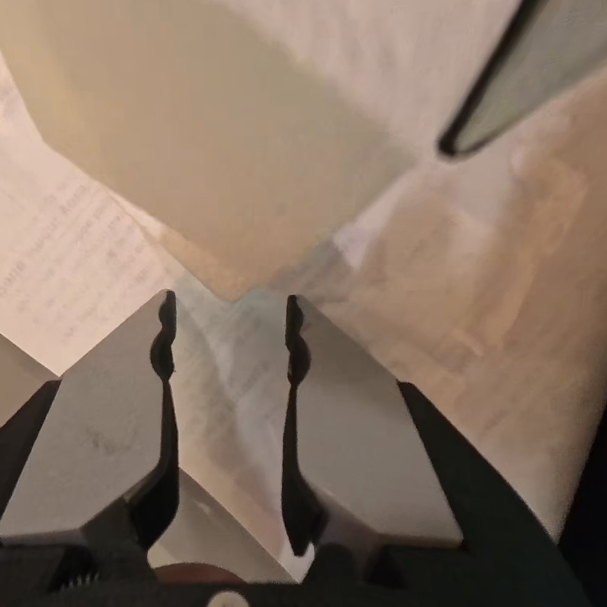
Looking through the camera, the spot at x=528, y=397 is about 16.5 cm away.
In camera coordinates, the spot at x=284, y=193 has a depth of 4.9 cm.
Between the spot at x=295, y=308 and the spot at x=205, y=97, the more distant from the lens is the spot at x=295, y=308.
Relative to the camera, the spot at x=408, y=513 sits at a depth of 6.7 cm.
